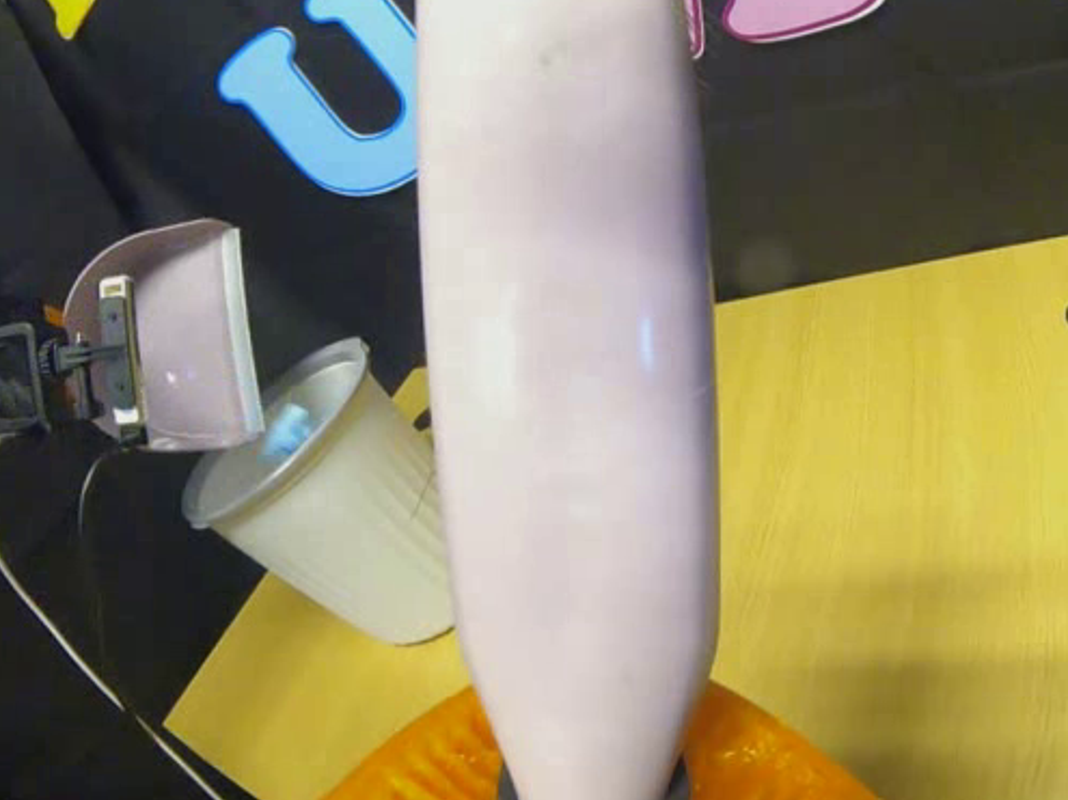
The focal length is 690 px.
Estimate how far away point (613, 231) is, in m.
0.078
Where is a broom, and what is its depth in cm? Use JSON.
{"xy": [568, 369], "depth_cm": 7.9}
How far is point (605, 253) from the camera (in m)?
0.078
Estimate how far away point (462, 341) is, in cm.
8.3
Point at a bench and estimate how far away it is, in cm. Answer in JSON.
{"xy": [1021, 563], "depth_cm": 34.2}
